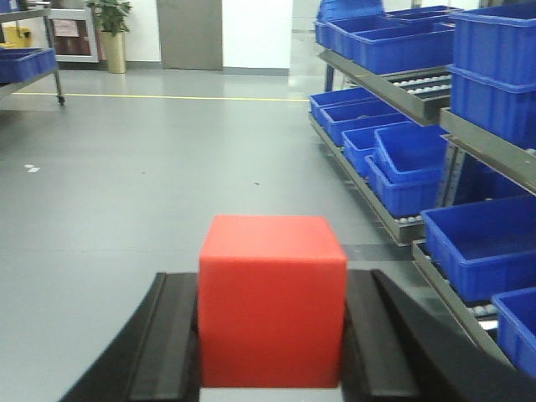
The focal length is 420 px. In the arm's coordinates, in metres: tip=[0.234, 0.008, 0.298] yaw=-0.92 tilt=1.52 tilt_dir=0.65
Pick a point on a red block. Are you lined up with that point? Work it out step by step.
Red block: at (272, 297)
Where the gripper would land if lowered straight down: (265, 291)
Gap right in the image ≈ 0.002 m
Gap up in the image ≈ -0.009 m
Image right, in the arm's axes = (cos(yaw), sin(yaw)) = (cos(-0.92), sin(-0.92)) = (0.606, -0.796)
Image up, in the arm's axes = (-sin(yaw), cos(yaw)) = (0.796, 0.606)
Move = gap right × image right + gap up × image up = 0.002 × (0.606, -0.796) + (-0.009) × (0.796, 0.606) = (-0.006, -0.007) m
Target = tip + move = (0.234, 0.008) + (-0.006, -0.007) = (0.228, 0.001) m
Length of the move = √((-0.006)² + (-0.007)²) = 0.009 m
Lined up (within 0.02 m)? 0.009 < 0.02, so yes
